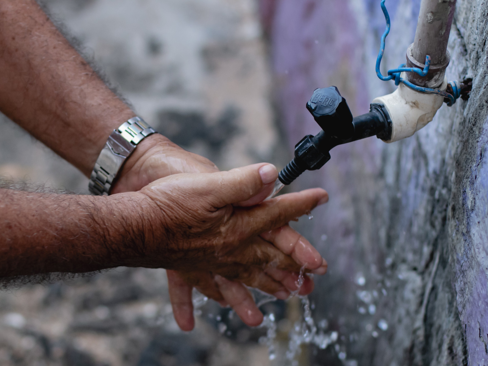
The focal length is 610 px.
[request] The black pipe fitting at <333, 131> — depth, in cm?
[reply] 42.1 cm
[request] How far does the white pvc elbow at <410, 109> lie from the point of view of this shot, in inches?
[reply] 16.5 in
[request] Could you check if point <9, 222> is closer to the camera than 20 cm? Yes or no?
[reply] no
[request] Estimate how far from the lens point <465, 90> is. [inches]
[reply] 16.8 in
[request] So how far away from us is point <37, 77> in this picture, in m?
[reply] 0.583 m
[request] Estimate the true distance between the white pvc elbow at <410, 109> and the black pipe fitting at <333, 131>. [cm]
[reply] 5.4 cm
